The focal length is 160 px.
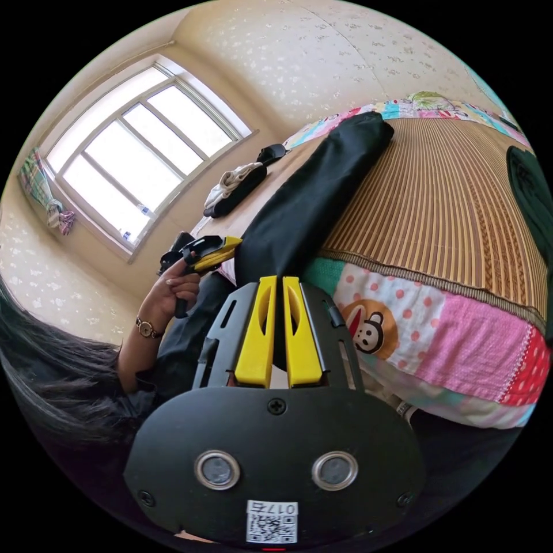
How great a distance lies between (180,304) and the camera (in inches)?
10.21

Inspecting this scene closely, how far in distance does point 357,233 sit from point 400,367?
0.167 m

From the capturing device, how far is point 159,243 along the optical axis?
1.257 m

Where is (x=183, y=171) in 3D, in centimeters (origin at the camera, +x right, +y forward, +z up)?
(-97.8, 127.0, 113.3)

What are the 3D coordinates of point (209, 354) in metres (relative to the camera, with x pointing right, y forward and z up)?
(-0.032, 0.068, -0.034)

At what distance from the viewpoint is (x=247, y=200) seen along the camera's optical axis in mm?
630

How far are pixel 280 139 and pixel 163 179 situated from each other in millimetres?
1392

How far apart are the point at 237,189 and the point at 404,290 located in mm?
755

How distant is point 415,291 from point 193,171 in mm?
1911

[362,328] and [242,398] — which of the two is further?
[362,328]

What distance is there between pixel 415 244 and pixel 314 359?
17.4 cm

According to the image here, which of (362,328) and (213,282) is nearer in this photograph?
(362,328)

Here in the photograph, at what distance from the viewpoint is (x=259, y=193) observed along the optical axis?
59.7 centimetres

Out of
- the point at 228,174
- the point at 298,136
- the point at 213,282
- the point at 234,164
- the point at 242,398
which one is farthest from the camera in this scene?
the point at 234,164

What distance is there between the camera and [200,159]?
131.8cm

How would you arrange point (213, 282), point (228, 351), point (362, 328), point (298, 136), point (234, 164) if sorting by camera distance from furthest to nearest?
point (234, 164), point (298, 136), point (213, 282), point (362, 328), point (228, 351)

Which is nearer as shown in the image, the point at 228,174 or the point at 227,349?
the point at 227,349

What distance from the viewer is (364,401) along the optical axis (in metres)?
0.043

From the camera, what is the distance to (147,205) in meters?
1.180

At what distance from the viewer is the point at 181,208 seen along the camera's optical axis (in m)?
1.273

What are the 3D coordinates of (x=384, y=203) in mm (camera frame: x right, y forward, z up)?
(156, 191, 115)

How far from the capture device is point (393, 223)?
170 mm

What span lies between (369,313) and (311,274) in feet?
0.282
